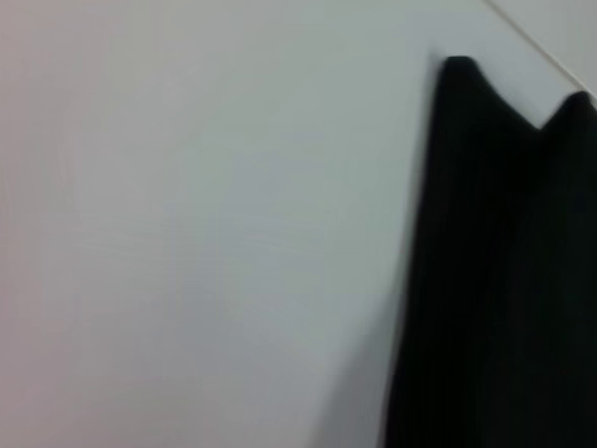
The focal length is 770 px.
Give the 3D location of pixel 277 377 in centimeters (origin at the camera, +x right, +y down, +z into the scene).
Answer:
(-0.5, 3.8, 19.2)

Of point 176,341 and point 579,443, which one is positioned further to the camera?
point 579,443

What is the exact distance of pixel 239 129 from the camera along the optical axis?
0.704 ft

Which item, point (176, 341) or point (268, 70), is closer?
point (176, 341)

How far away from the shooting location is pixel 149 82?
20.0 centimetres

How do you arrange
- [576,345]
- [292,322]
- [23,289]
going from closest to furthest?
[23,289], [292,322], [576,345]

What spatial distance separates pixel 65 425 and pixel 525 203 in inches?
6.77

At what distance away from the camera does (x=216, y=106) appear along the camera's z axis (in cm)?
21.2

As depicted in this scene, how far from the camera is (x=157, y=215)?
0.613 feet

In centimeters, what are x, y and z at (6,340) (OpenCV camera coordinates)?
(-5.7, 2.3, 15.5)

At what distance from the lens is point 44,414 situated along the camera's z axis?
155 mm

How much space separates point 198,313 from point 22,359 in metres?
0.04

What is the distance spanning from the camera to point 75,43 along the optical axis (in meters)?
0.19

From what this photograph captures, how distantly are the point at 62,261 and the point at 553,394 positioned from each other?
0.15 m

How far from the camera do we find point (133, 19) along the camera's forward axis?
0.20 meters

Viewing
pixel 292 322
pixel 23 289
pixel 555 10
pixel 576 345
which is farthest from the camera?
pixel 555 10

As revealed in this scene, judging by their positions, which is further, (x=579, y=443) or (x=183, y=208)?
(x=579, y=443)

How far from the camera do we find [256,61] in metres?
0.23

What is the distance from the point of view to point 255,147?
21.6cm

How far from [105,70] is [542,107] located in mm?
206

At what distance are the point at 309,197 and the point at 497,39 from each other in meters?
0.15

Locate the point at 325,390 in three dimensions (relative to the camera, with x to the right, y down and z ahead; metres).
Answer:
(0.007, 0.043, 0.200)

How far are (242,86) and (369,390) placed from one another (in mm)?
93
